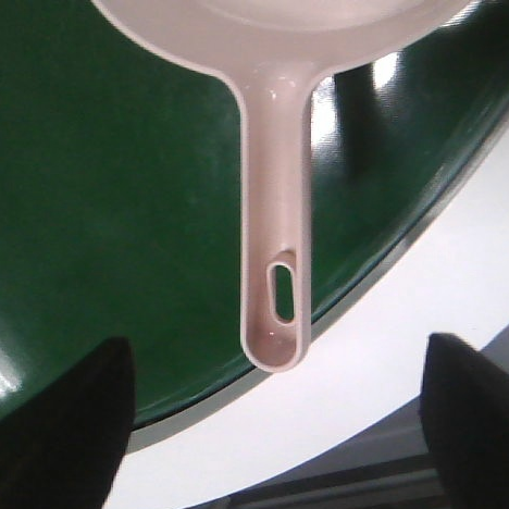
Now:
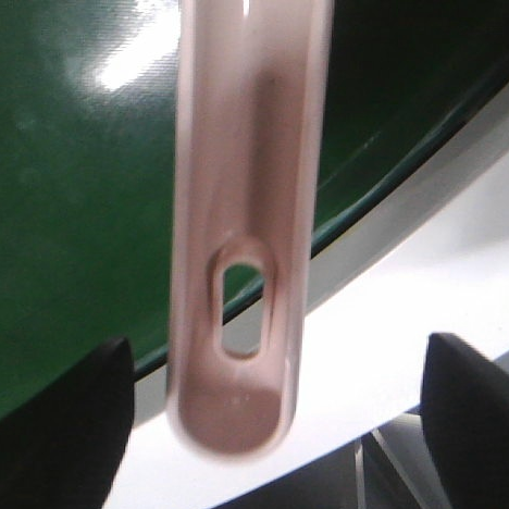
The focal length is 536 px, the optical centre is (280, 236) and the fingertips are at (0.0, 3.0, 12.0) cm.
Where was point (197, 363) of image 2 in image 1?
[261, 321]
